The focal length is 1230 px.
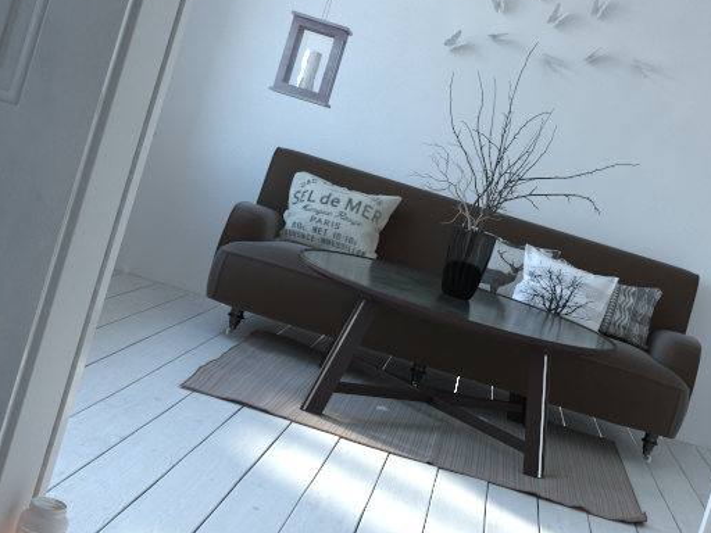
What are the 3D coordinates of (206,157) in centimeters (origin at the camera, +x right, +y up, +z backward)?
(-74, 55, -625)

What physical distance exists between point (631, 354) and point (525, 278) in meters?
0.64

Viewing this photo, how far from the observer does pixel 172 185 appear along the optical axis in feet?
20.6

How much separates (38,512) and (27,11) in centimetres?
92

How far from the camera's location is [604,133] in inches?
236

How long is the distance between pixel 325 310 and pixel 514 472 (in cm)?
120

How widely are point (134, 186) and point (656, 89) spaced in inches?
159

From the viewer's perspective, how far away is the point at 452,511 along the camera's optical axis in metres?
3.74

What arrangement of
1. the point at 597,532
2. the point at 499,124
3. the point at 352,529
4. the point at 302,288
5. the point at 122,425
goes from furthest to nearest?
the point at 499,124 > the point at 302,288 > the point at 597,532 > the point at 122,425 > the point at 352,529

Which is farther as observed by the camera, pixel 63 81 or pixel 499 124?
pixel 499 124

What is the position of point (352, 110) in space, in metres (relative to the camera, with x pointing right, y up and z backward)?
(-0.02, 0.78, -6.15)

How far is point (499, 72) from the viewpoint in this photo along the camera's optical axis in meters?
6.05

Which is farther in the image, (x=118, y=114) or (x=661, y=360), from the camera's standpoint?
(x=661, y=360)

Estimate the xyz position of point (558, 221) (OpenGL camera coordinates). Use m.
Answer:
(1.01, 0.22, -6.06)

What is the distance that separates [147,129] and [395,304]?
1.95m

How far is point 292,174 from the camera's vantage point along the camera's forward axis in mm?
5945

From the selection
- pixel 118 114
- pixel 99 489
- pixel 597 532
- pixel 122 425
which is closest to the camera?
pixel 118 114

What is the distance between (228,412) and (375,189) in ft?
6.61

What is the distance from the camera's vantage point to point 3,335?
2167mm

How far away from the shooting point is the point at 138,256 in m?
6.33

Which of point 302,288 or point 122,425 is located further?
point 302,288

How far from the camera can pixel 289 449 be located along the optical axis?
3929mm

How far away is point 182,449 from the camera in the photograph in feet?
11.9
